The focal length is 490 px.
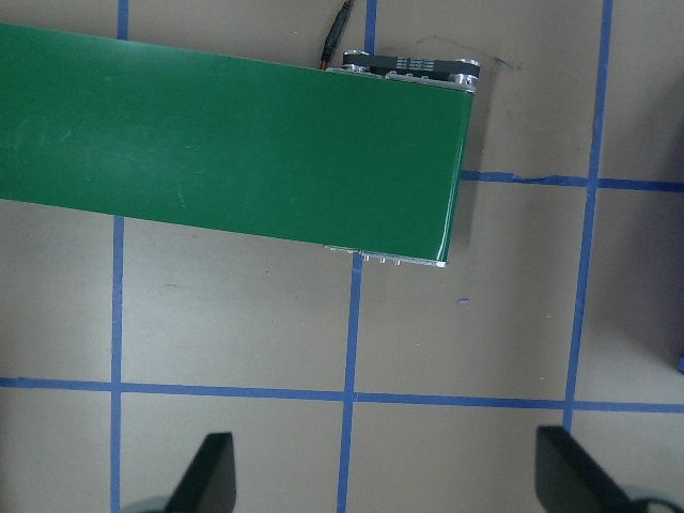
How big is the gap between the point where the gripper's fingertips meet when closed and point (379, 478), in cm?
42.2

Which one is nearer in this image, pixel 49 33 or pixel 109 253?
pixel 49 33

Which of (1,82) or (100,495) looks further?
(100,495)

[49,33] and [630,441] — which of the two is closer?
[49,33]

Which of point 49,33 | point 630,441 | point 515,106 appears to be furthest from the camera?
point 630,441

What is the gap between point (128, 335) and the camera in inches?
20.20

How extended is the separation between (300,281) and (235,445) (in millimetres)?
191

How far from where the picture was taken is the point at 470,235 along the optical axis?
51.4 centimetres

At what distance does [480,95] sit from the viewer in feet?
1.639

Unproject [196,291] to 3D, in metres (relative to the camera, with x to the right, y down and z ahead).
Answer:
(-0.158, 0.039, 0.511)

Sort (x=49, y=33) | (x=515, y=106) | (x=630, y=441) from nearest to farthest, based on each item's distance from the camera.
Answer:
(x=49, y=33) → (x=515, y=106) → (x=630, y=441)

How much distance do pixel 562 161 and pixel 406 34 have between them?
20.5cm

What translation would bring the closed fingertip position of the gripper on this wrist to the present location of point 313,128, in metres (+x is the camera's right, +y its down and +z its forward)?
(-0.041, -0.169, 0.271)

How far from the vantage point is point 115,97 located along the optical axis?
425mm

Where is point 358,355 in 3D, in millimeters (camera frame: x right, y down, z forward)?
(11, 108, 523)

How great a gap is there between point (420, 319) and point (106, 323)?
327 millimetres

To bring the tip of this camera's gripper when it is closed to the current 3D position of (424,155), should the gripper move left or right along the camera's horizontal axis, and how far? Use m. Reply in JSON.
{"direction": "right", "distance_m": 0.056}

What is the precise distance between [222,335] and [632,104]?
485mm

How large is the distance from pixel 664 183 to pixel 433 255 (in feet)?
0.906

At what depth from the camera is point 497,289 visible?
20.51 inches

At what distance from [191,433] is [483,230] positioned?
37.6 centimetres

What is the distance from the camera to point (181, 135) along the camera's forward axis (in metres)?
0.428

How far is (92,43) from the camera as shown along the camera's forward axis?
1.380ft

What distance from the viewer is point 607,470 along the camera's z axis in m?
0.546

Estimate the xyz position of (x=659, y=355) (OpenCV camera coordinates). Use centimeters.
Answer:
(33.8, 11.1, 53.4)

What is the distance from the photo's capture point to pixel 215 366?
0.520m

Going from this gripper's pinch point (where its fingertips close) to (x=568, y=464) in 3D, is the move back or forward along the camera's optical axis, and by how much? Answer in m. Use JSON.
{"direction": "back", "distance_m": 0.036}
